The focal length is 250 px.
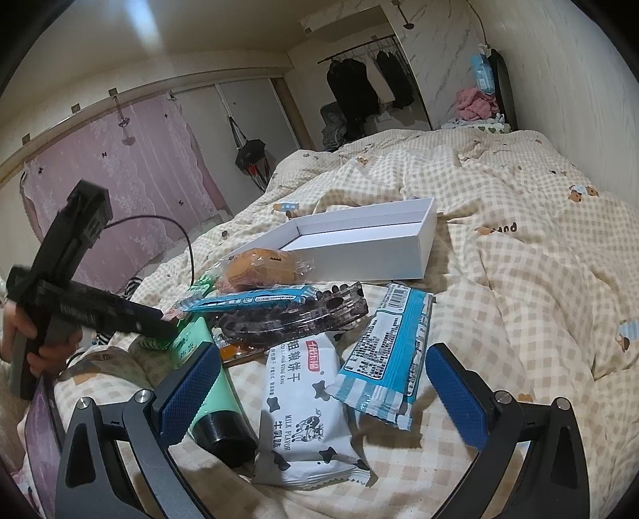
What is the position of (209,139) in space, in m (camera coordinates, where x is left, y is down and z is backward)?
(0.954, -1.132, -1.697)

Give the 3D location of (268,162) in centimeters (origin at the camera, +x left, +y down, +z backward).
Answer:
(54.5, -112.1, -226.9)

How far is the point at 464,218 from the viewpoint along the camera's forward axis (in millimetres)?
302

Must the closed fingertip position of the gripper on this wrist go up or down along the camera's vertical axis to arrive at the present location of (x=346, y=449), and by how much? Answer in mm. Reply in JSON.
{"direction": "down", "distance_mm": 40}

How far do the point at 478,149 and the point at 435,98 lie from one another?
1.371 meters

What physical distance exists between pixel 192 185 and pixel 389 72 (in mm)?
1928

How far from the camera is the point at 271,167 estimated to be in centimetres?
230.9

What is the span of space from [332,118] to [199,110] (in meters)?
1.456

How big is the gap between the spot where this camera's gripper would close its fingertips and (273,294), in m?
0.079

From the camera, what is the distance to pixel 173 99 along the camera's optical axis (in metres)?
1.328

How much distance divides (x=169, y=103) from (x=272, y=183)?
53.65 inches

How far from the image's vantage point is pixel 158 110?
4.108ft

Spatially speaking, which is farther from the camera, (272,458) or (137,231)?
(137,231)

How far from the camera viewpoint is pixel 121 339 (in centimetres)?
34.9

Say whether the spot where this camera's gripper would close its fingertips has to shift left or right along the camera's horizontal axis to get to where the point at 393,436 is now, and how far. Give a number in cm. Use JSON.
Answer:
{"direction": "right", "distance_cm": 3.3}

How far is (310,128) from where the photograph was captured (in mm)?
2711

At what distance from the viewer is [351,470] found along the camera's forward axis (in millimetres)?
82

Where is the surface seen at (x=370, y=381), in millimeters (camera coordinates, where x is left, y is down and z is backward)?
(-22, 50, -105)

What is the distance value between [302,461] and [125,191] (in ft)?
5.964

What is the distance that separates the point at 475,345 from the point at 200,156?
6.899ft

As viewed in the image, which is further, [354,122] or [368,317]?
[354,122]

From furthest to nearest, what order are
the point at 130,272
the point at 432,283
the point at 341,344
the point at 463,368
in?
1. the point at 130,272
2. the point at 432,283
3. the point at 341,344
4. the point at 463,368

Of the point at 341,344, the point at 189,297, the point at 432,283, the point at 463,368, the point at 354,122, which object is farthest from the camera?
the point at 354,122

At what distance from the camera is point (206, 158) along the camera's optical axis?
1.703 meters

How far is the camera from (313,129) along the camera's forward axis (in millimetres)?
2710

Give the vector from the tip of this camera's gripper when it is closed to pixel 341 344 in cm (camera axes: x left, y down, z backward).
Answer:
(-1.1, 0.9, -2.4)

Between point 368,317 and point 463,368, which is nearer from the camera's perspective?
point 463,368
